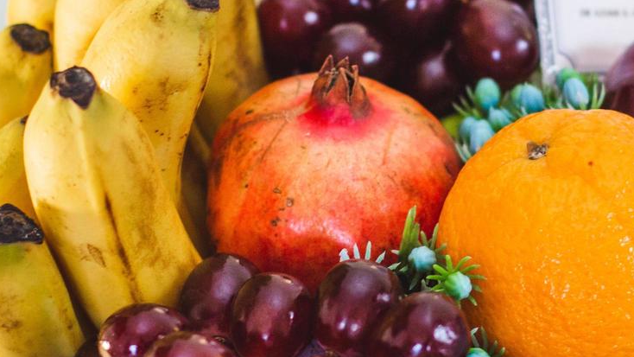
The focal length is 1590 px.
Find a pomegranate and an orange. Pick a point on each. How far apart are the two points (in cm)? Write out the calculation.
Pomegranate: pixel (325, 169), depth ≈ 45.5 cm
Orange: pixel (590, 252), depth ≈ 42.0 cm
Difference in the image plane ≈ 7.5 cm
Depth difference = 45.5 - 42.0 = 3.5 cm
Straight-line distance = √(difference in the image plane² + depth difference²) = √(7.5² + 3.5²) = 8.3 cm
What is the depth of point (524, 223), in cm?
42.5
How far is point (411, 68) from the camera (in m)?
0.557
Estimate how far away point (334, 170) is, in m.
0.455
